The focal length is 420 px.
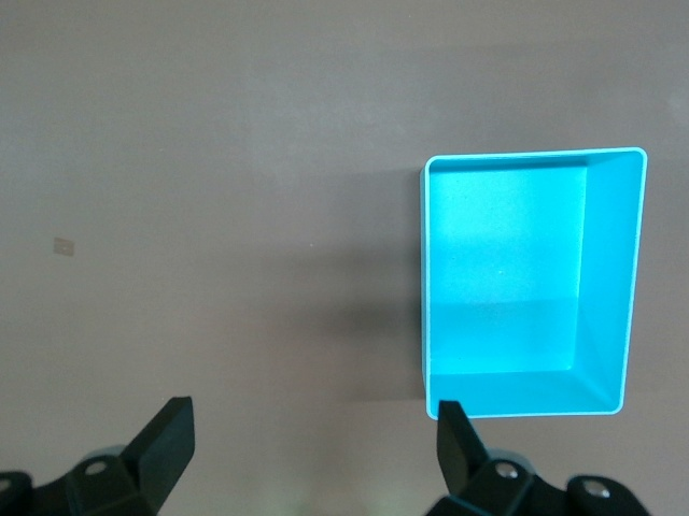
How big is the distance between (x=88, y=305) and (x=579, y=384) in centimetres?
70.4

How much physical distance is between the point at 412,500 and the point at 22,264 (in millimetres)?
683

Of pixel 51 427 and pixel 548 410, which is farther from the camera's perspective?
pixel 51 427

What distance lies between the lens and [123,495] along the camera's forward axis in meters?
0.10

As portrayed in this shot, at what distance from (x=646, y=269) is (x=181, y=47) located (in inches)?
27.17

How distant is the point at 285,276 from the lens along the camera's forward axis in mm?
586

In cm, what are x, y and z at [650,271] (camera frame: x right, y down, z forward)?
(42.0, 1.6, 57.1)

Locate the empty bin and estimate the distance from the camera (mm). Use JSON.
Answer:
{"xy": [609, 278], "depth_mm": 516}

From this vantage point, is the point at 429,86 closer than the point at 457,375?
Yes

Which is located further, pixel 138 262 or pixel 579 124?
pixel 138 262

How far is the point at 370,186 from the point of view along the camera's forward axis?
559 mm

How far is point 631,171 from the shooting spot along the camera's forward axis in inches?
18.37

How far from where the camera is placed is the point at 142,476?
4.49 inches

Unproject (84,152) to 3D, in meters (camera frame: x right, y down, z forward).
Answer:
(-0.356, -0.146, 0.559)

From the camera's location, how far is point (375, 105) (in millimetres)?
539

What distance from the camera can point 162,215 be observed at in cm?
57.3

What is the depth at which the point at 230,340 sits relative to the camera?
23.87 inches

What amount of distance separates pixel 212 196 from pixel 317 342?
252 millimetres
